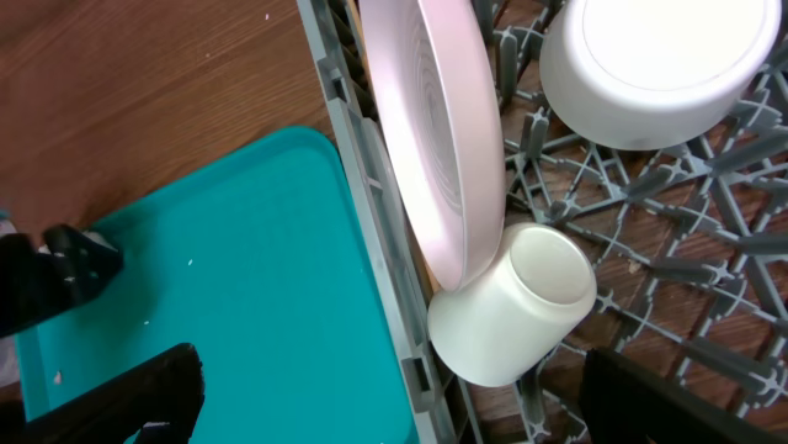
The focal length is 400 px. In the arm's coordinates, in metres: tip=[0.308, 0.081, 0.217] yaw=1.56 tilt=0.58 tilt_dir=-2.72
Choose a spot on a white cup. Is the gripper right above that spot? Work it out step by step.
White cup: pixel (499, 321)
Where the gripper would land: (452, 306)
Offset right in the image: about 0.025 m
Offset up in the image: about -0.006 m
Image right, in the arm's axes = (cos(yaw), sin(yaw)) = (cos(1.56), sin(1.56)) = (0.011, 1.000)
Image up, in the arm's axes = (-sin(yaw), cos(yaw)) = (-1.000, 0.011)
Move = offset right * image right + offset up * image up = 0.025 * (0.011, 1.000) + (-0.006) * (-1.000, 0.011) = (0.006, 0.025) m
Target = tip + move = (0.308, 0.081) + (0.006, 0.025) = (0.314, 0.106) m
Distance to move = sqrt(0.006^2 + 0.025^2) = 0.026 m
Lined up (within 0.02 m)? 0.026 >= 0.02, so no
